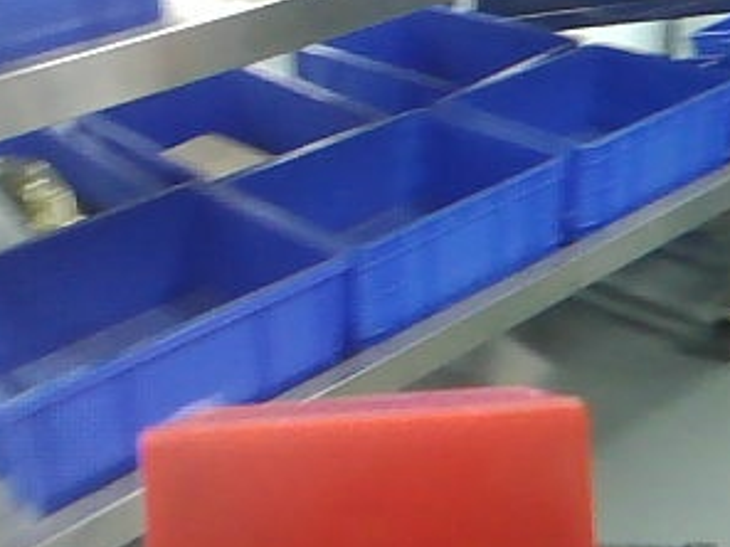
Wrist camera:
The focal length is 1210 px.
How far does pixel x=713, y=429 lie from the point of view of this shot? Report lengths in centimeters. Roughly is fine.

Approx. 203 cm.

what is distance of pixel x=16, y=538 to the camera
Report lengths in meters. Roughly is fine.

Approx. 1.27 m.

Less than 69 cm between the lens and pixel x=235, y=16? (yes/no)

No.

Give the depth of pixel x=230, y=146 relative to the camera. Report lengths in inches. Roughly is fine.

Approx. 82 in.

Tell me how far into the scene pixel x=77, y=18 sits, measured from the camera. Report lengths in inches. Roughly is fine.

Approx. 46 in.

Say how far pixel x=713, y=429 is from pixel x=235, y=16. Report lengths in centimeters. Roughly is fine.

Approx. 118 cm.

